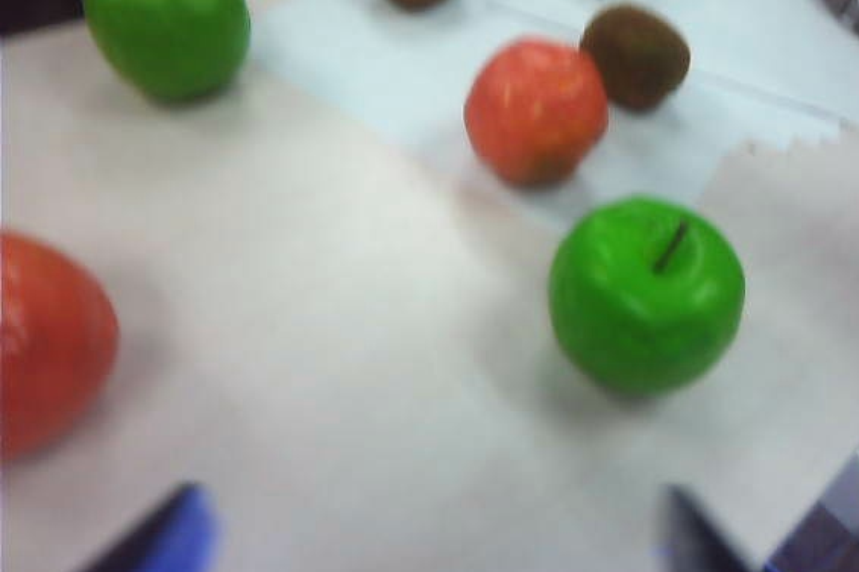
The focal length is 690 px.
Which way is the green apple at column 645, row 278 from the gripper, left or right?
right
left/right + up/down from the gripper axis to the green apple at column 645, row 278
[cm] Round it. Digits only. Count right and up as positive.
[7, -7]
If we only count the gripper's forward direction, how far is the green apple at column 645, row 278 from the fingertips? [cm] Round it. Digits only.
16
